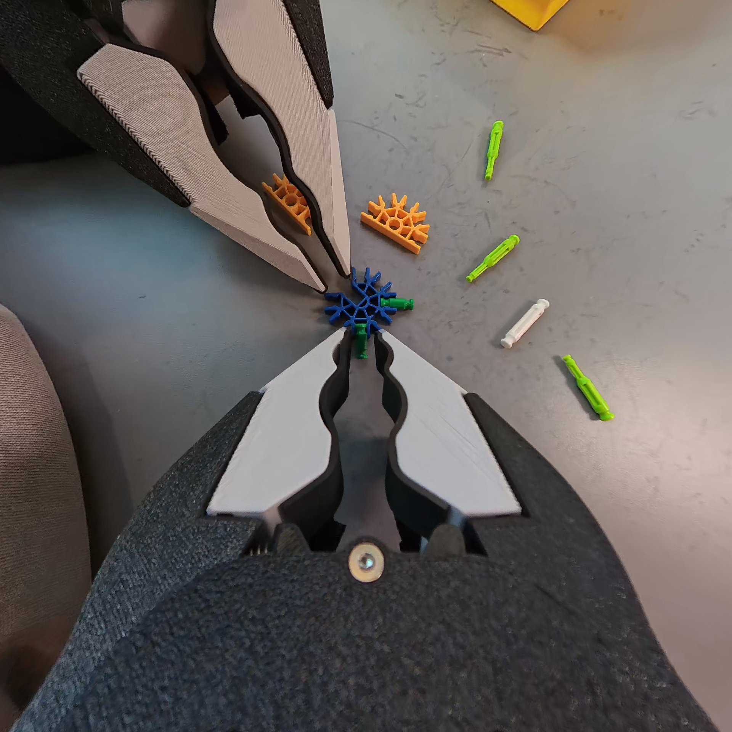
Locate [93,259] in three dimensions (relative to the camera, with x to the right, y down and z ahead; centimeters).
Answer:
(-14.4, -5.6, 16.2)

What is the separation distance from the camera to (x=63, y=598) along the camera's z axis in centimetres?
12.2

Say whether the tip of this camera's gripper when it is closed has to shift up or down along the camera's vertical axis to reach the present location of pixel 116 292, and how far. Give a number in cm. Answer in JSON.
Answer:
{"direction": "up", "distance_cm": 2.4}

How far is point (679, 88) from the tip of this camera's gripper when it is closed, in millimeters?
260

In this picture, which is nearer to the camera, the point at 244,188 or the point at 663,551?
the point at 244,188

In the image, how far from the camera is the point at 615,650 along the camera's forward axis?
0.045 m

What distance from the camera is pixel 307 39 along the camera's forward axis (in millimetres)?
101

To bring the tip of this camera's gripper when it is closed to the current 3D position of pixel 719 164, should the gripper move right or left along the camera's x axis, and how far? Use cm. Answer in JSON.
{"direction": "right", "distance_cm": 21.4}

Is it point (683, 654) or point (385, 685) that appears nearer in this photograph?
point (385, 685)

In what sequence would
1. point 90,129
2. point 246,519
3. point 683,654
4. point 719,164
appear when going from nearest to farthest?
point 246,519 < point 90,129 < point 683,654 < point 719,164

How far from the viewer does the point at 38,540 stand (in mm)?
115

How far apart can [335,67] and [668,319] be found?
243 millimetres

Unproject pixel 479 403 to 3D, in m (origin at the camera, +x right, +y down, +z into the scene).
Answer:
(0.034, 0.011, 0.093)

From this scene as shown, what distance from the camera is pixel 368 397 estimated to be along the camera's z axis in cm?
15.5

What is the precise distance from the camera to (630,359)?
164 mm

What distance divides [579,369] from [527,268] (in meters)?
0.061

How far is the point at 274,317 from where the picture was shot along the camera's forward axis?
161mm

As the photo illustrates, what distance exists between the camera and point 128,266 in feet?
0.532

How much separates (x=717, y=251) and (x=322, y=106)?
0.752ft

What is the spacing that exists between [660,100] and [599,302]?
0.478ft

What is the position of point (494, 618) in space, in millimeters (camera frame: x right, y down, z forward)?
(19, 37, 45)

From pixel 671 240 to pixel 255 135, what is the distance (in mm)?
248

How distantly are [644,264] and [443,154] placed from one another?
0.131m

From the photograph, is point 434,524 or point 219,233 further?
point 219,233

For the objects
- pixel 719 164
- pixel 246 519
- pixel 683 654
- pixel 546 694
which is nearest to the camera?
pixel 546 694

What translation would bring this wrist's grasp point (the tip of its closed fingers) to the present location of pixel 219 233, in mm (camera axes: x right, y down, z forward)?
(-80, -58, 15)

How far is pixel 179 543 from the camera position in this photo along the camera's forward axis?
2.29 inches
